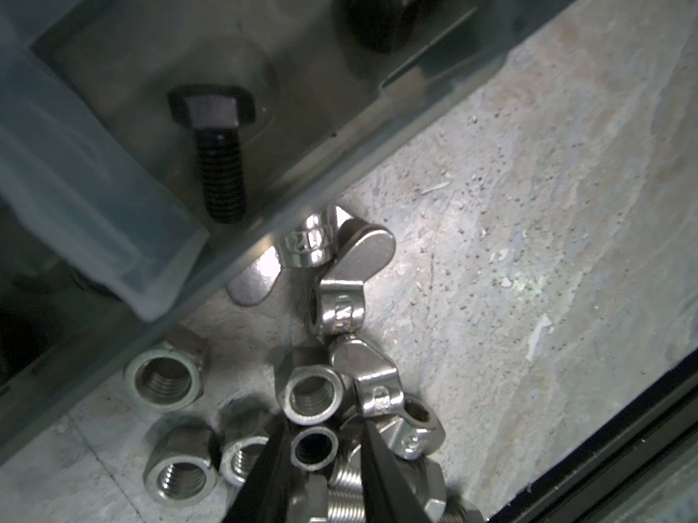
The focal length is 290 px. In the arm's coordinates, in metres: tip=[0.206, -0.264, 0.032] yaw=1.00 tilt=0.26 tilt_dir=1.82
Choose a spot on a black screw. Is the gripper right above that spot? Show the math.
Black screw: pixel (210, 110)
Going straight down, the gripper lands at: (314, 403)
Gap right in the image ~ -0.025 m
Gap up in the image ~ 0.089 m
Image right, in the arm's axes = (cos(yaw), sin(yaw)) = (cos(1.00), sin(1.00)) = (0.540, 0.841)
Image up, in the arm's axes = (-sin(yaw), cos(yaw)) = (-0.841, 0.540)
Move = gap right * image right + gap up * image up = -0.025 * (0.540, 0.841) + 0.089 * (-0.841, 0.540) = (-0.088, 0.027) m
Goal = tip + move = (0.206, -0.264) + (-0.088, 0.027) = (0.118, -0.237) m
Distance to move = sqrt((-0.088)**2 + 0.027**2) = 0.092 m
Lined up (within 0.02 m)? 0.092 >= 0.02, so no
